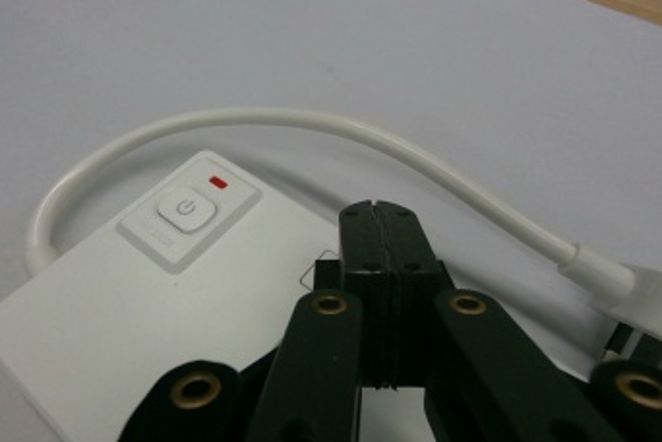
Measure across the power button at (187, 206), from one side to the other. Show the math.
Actual span ≈ 1.3 cm
Edges: (174, 226), (197, 192)
Apparent span = √((197 − 174)² + (226 − 192)²) = 41 px
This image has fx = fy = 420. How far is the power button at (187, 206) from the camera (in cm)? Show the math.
Distance = focal length × actual span ÷ apparent span = 420 × 1.3 ÷ 41 = 13.3 cm
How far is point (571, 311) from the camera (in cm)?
14.1
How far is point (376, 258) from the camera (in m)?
0.08
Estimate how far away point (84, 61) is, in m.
0.22
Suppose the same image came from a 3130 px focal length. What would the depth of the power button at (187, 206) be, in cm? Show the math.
Distance = focal length × actual span ÷ apparent span = 3130 × 1.3 ÷ 41 = 99.2 cm
